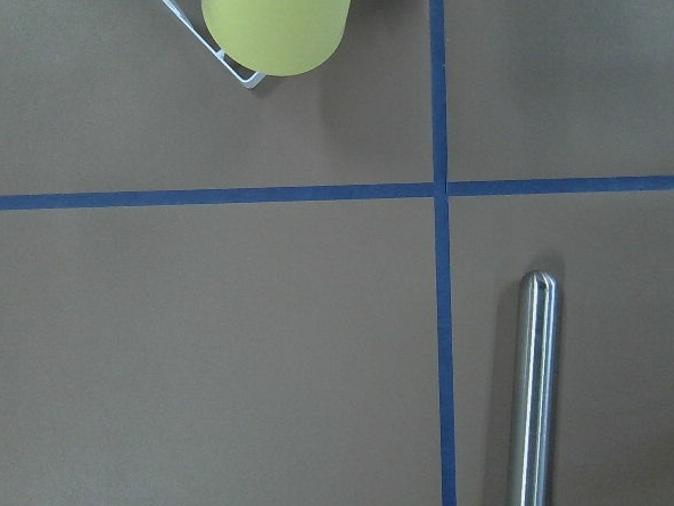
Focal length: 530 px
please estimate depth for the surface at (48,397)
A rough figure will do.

Around 37 cm

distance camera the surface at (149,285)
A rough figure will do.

Around 37 cm

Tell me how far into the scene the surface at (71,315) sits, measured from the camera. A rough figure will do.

Around 37 cm

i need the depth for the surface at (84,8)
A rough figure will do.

Around 36 cm

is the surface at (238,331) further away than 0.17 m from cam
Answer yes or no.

Yes

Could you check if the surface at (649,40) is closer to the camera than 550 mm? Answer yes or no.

Yes

